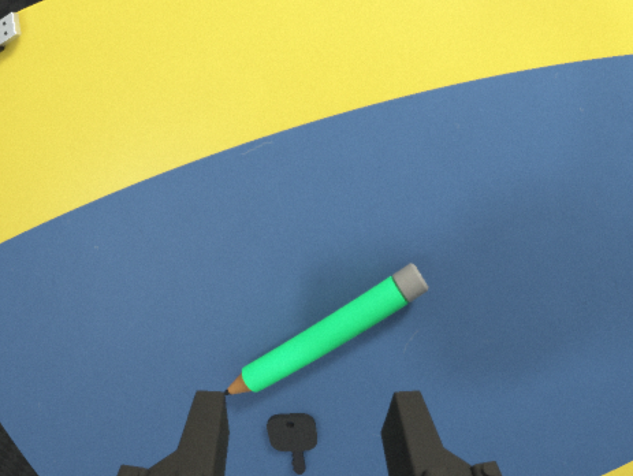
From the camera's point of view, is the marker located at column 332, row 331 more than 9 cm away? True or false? True.
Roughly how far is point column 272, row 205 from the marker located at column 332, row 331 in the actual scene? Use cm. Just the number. 5.3
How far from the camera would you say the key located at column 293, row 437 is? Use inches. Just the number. 7.0
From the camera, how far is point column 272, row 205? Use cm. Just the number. 15.0
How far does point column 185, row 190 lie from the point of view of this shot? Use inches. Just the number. 5.9
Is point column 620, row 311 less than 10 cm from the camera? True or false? False.
